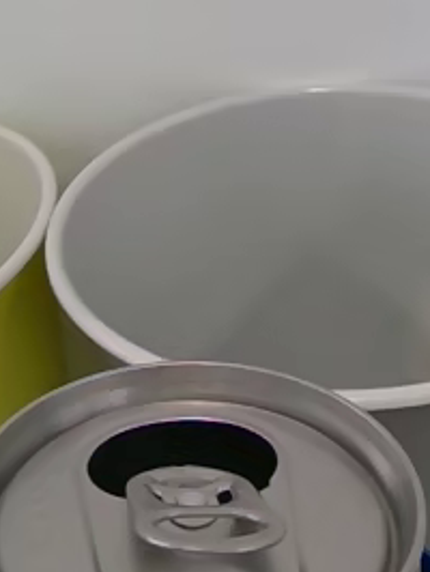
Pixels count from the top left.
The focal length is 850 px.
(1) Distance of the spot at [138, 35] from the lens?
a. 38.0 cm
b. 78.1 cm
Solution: a
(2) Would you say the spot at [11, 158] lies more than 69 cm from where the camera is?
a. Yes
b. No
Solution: b
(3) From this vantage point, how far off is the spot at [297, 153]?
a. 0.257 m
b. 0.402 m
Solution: b
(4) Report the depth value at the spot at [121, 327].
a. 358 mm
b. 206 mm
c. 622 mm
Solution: a
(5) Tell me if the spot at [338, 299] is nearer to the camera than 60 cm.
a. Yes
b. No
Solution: a
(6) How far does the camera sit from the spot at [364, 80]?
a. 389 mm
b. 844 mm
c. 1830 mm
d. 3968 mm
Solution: a
